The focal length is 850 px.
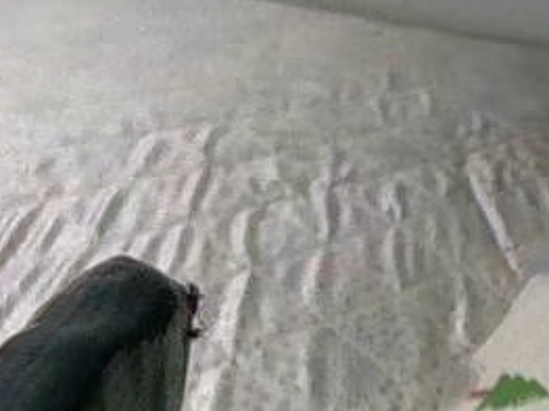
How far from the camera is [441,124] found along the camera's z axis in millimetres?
1161

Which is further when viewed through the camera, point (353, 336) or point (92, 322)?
point (353, 336)

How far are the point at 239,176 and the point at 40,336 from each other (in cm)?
88.5

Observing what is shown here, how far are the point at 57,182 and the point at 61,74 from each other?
0.891 ft

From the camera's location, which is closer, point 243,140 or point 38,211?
point 38,211

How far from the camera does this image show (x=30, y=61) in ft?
3.79

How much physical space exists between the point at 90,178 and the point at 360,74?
0.51 meters

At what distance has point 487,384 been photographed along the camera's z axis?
0.53 meters

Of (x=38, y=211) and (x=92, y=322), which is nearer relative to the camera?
(x=92, y=322)

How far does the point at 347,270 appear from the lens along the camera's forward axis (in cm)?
83.1

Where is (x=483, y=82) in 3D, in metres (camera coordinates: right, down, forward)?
(0.326, -0.192, 1.320)

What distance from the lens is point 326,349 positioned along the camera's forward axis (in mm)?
721

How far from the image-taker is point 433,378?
2.311ft

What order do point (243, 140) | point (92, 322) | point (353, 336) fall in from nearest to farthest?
point (92, 322) → point (353, 336) → point (243, 140)

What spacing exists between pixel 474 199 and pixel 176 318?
924 mm

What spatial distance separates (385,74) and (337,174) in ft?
1.15

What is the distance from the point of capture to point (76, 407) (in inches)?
2.80

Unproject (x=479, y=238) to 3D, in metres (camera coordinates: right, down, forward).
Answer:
(0.224, 0.037, 0.915)

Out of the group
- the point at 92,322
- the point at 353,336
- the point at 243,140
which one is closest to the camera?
the point at 92,322

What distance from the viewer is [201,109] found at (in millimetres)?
1096

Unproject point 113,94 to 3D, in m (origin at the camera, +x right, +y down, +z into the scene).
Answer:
(-0.194, -0.133, 1.103)

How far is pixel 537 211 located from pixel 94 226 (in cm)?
50.0

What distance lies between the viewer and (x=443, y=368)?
718mm
